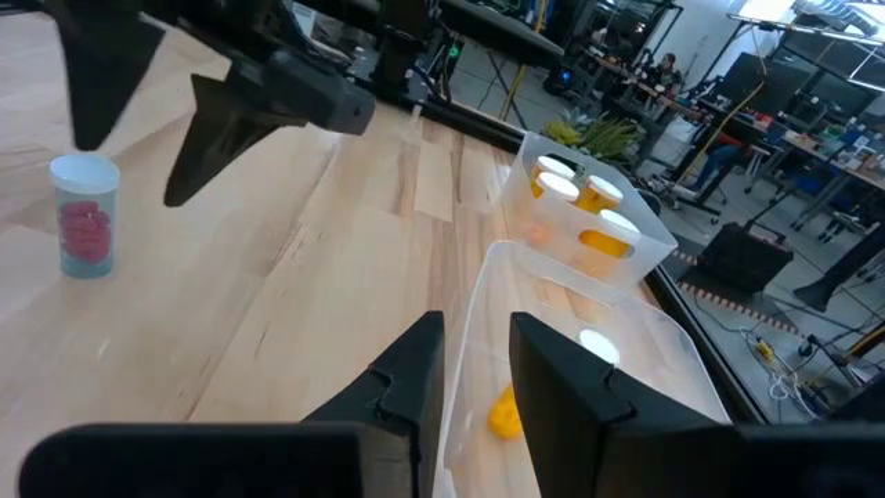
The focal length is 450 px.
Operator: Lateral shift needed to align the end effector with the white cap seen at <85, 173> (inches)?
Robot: left: 7.1 in
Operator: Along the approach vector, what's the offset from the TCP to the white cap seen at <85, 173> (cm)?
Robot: 11.6 cm
